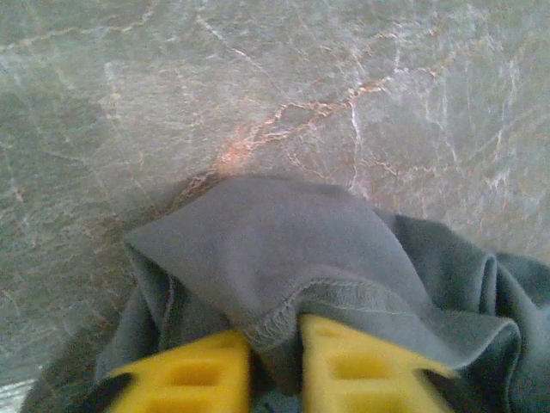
From this vantage point, how far off is the surface at (479, 148)?
Options: 13.2 centimeters | 21.0 centimeters | 8.3 centimeters
=> 21.0 centimeters
Need to know the nearer one: the t-shirt seen at (275, 242) or the surface at (438, 379).
Options: the surface at (438, 379) | the t-shirt seen at (275, 242)
=> the surface at (438, 379)
What's the distance to the surface at (128, 318) from the camera position?
Options: 10.3 centimeters | 15.8 centimeters
=> 10.3 centimeters
